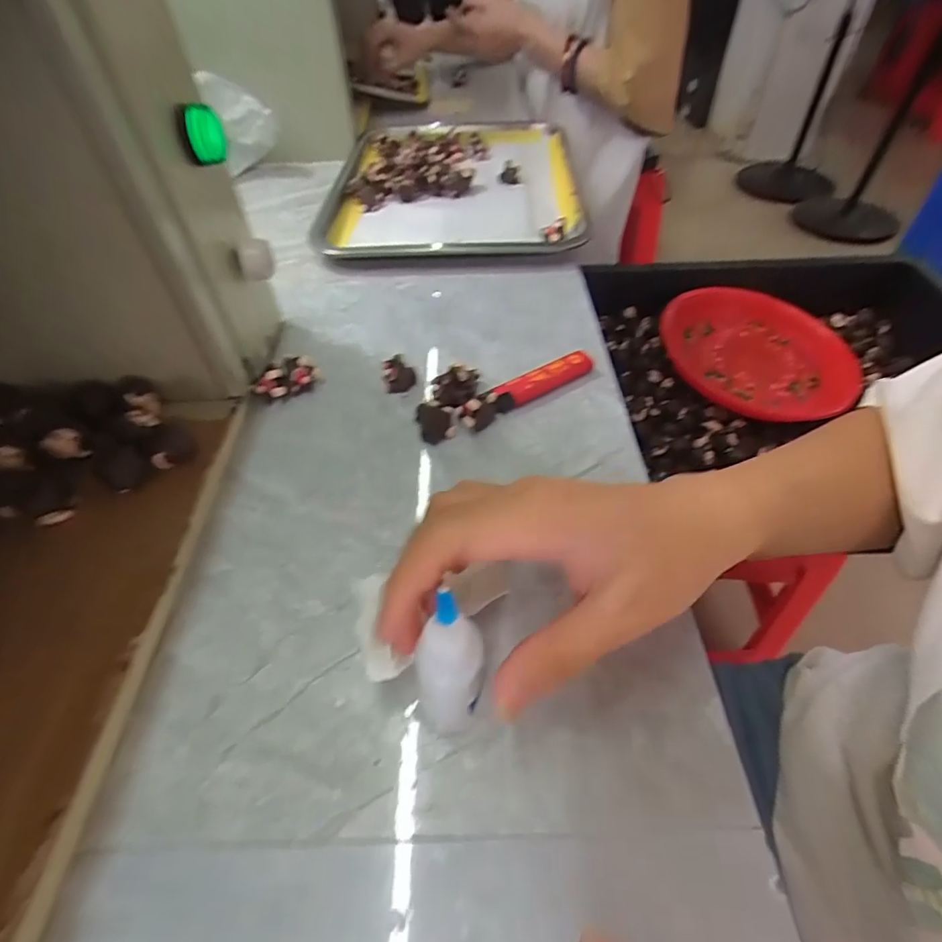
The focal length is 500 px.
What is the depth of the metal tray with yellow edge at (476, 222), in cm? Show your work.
Edge pixels: (312, 225), (585, 216)
Physical size ≈ 29.7 cm
Apparent size = sqrt((585 - 312)^2 + (225 - 216)^2) = 273 px
Distance = focal length * physical size / apparent size = 500 * 29.7 / 273 = 54.4 cm
